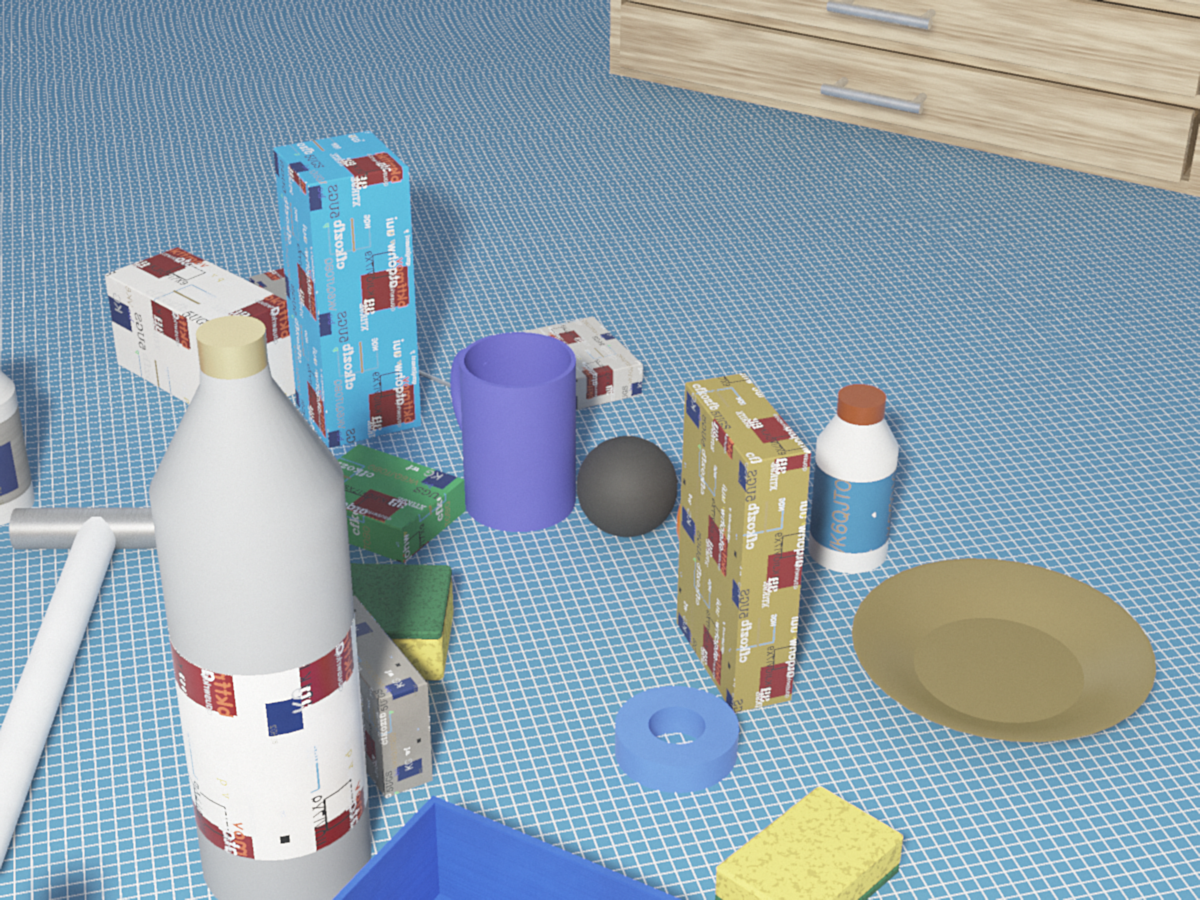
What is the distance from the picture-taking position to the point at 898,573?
116.0cm

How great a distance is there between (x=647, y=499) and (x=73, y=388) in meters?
0.476

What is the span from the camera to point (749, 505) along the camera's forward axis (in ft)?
3.290

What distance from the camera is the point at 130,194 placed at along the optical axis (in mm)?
1696

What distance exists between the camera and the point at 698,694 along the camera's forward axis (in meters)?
1.063

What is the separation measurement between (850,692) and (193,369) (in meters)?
0.548

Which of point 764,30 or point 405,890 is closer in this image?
point 405,890

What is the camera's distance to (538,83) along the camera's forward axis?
1.945 meters

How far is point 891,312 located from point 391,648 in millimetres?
644

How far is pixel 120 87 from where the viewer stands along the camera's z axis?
192.5cm

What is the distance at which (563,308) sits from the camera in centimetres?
151.0

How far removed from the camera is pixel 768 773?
3.394ft

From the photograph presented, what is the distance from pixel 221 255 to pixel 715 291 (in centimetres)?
42.3

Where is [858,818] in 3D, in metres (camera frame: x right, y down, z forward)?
(0.134, 0.191, 0.966)

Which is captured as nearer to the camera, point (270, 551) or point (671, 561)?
point (270, 551)

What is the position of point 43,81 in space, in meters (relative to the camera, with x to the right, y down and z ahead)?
(-0.579, -0.383, 1.938)

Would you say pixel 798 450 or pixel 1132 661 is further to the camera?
pixel 1132 661

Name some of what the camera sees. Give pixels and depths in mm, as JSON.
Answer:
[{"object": "ball", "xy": [627, 486], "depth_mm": 1189}]
